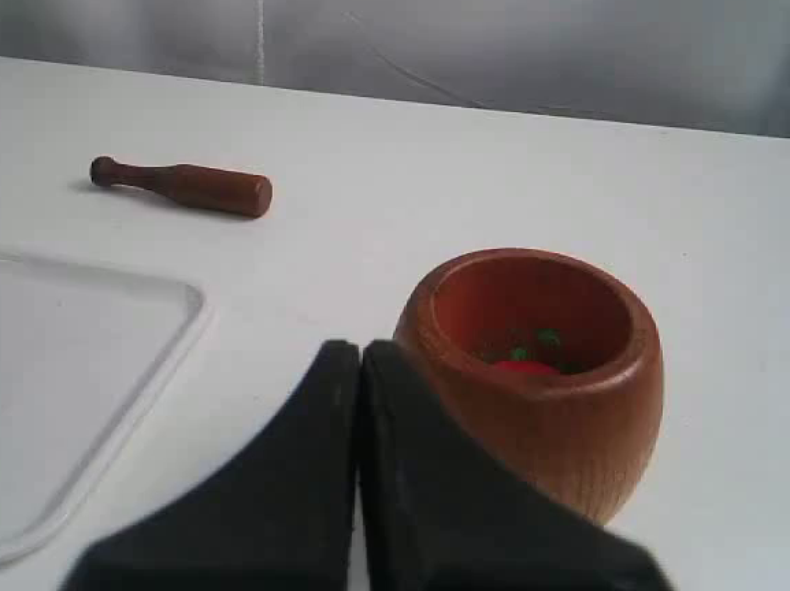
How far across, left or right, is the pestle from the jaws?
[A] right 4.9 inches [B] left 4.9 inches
B
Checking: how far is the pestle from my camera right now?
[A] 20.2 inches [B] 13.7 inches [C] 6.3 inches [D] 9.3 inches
A
